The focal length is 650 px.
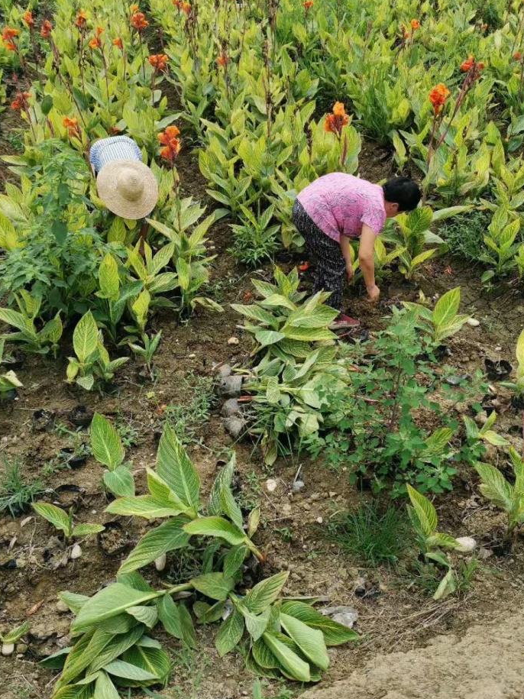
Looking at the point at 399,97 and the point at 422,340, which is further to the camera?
the point at 399,97

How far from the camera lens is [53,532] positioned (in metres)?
2.76

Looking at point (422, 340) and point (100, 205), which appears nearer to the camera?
point (422, 340)

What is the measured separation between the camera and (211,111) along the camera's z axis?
229 inches

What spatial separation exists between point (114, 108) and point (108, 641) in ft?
14.2

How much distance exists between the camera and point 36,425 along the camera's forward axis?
3.21 meters

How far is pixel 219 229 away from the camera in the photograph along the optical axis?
459 cm

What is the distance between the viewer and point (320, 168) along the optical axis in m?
4.51

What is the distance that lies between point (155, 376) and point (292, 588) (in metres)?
1.43

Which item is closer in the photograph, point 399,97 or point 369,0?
point 399,97

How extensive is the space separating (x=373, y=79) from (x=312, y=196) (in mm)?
2213

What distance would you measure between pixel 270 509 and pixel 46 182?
6.51 ft

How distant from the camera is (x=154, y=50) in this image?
23.3 ft

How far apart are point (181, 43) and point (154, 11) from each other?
4.43ft

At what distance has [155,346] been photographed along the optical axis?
11.4 feet

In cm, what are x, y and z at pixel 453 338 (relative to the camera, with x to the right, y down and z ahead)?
(107, -6, 364)

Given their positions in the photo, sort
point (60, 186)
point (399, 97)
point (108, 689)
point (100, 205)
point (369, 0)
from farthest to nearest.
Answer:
point (369, 0) → point (399, 97) → point (100, 205) → point (60, 186) → point (108, 689)

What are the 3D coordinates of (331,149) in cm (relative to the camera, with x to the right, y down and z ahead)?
(48, -138, 454)

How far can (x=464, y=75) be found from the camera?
5704mm

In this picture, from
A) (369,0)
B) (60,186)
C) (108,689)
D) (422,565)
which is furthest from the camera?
(369,0)

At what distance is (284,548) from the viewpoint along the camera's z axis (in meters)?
2.67

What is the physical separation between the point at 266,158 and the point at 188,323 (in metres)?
1.48

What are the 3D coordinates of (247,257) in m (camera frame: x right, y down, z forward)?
(-0.09, -0.60, 4.20)
